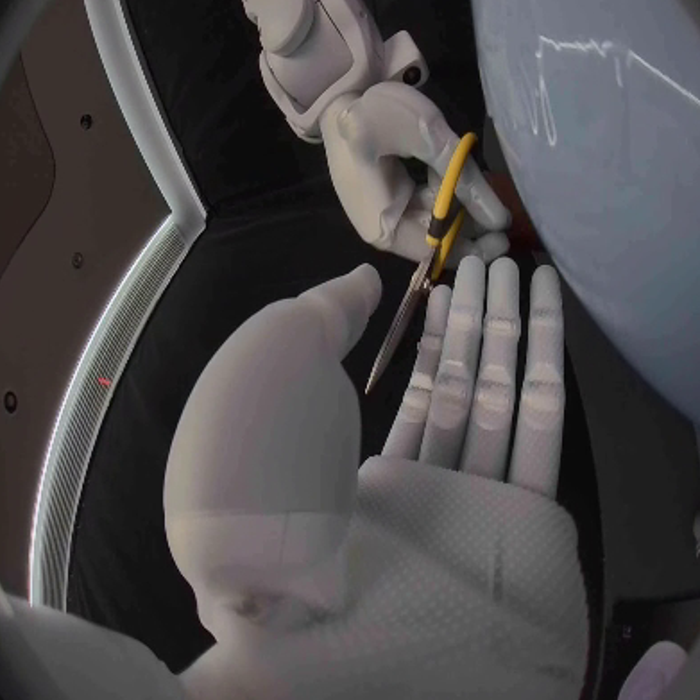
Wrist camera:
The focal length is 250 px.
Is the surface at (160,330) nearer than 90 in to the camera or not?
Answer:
yes
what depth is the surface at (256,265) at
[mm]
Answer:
1019
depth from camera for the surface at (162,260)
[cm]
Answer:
112.1
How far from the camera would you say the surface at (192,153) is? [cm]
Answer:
108.5
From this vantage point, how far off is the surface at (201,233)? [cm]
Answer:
135.1
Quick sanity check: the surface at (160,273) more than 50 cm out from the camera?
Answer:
yes
